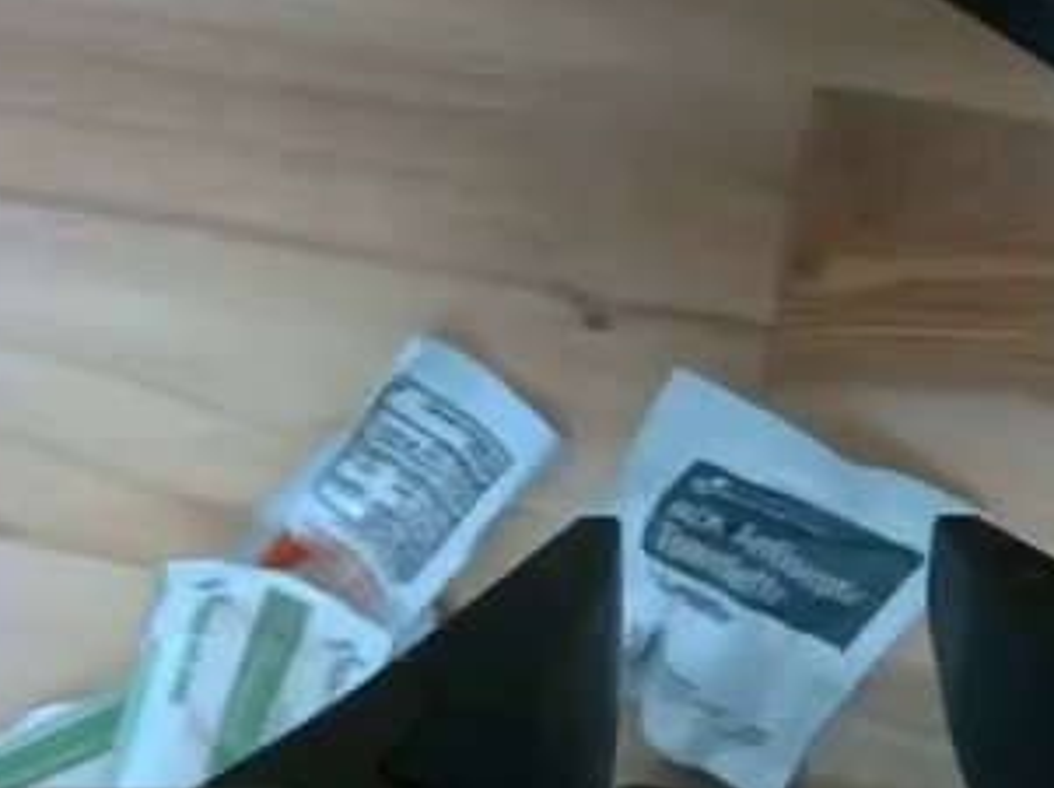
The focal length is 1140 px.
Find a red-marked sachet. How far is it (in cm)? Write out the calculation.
Location: (393, 474)
Endpoints: (333, 434), (478, 545)
Apparent size = √((478 - 333)² + (545 - 434)²) = 183 px
True size ≈ 2.7 cm
Distance = focal length × true size / apparent size = 1140 × 2.7 / 183 = 16.8 cm
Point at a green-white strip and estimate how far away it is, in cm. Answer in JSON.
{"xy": [218, 667], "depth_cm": 16.8}
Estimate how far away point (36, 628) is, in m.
0.180
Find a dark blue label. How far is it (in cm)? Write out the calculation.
Location: (761, 551)
Endpoints: (658, 499), (881, 601)
Apparent size = √((881 - 658)² + (601 - 499)²) = 245 px
True size ≈ 3.5 cm
Distance = focal length × true size / apparent size = 1140 × 3.5 / 245 = 16.3 cm
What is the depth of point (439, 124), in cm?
15.2
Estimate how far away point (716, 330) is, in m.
0.155
